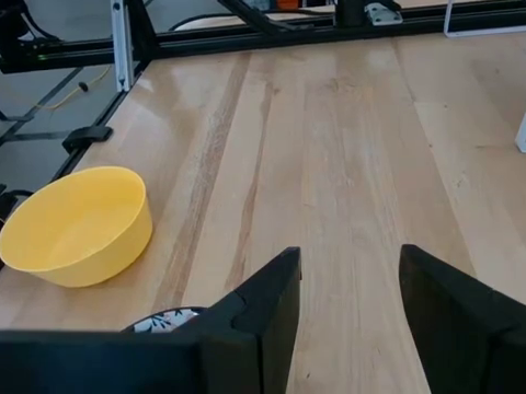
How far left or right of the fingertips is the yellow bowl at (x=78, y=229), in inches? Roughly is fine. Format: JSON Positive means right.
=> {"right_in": -10}
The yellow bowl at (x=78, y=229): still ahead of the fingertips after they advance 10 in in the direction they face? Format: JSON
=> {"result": false}
